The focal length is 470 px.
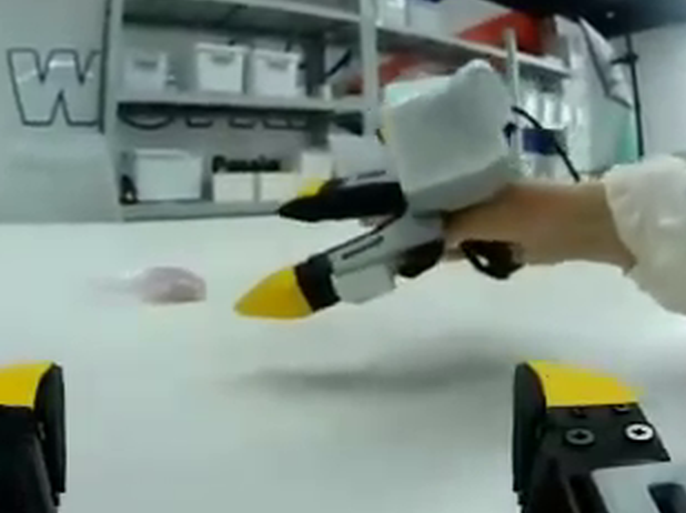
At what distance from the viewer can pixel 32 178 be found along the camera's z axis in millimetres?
1153

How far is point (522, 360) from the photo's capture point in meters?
0.304

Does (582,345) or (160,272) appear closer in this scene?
(582,345)

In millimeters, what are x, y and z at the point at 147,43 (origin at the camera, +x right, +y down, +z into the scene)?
(-1153, -1238, 2418)

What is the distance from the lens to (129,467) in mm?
177

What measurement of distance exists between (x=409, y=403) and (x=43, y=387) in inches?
7.86

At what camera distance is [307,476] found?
7.38 inches

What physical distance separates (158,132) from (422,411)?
276.5 cm

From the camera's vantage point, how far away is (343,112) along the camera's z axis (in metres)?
2.808

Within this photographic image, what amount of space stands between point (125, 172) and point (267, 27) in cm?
125.2

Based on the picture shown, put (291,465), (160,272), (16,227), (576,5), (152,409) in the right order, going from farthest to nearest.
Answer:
1. (576,5)
2. (16,227)
3. (160,272)
4. (152,409)
5. (291,465)

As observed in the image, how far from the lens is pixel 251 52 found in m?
2.266

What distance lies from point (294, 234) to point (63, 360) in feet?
2.269

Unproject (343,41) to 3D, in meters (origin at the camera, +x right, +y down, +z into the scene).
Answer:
(0.022, -1.494, 3.066)

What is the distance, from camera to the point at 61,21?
7.021 ft

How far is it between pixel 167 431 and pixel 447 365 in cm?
17.9

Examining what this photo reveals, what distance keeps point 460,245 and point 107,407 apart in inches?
9.11

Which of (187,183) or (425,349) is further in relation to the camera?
(187,183)

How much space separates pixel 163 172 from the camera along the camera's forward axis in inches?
92.28

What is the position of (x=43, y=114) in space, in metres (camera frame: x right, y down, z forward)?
(-1.693, -0.746, 2.197)

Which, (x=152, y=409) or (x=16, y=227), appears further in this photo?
(x=16, y=227)

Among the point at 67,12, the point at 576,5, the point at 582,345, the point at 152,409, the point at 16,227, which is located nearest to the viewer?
the point at 152,409

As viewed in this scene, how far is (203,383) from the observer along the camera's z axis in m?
0.273
